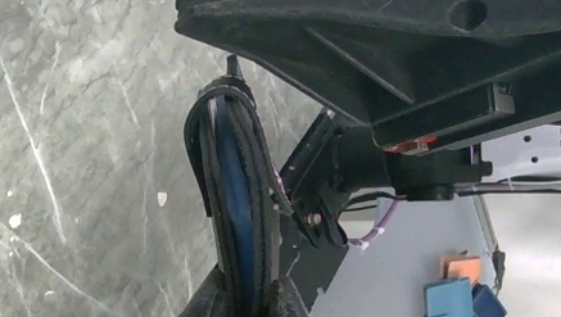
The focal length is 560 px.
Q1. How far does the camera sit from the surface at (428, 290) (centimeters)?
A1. 73.0 centimeters.

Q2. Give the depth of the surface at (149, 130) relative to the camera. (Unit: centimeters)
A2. 38.8 centimeters.

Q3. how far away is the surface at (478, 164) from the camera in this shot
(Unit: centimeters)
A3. 46.5 centimeters.

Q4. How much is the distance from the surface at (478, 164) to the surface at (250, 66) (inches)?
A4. 8.2 inches.

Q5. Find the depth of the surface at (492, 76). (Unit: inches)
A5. 6.5 inches.

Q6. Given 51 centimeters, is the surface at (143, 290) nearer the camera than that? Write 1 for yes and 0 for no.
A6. 1

